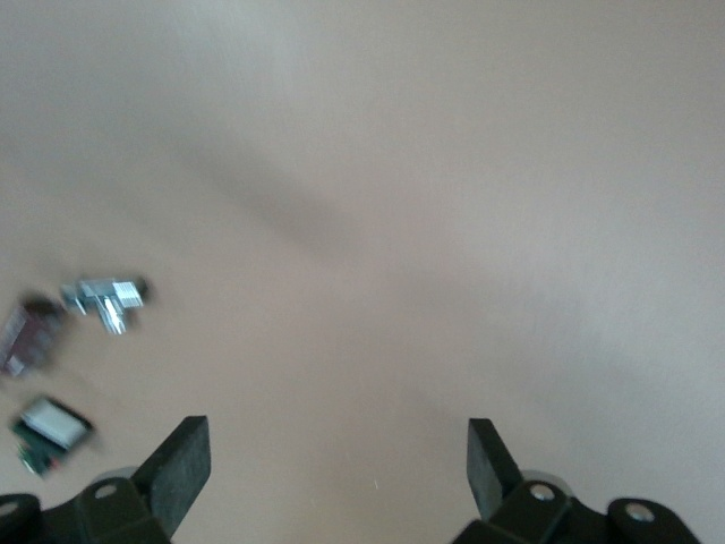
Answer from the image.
Operator: Does aligning the hand with the white-faced black button near 51,425 involve moving right?
Robot: no
Operator: Ignoring left-right and up-down, how far ahead of the fingers along the gripper's axis is the white-faced black button near 51,425? Give it in m.
Robot: I'd say 0.185 m.
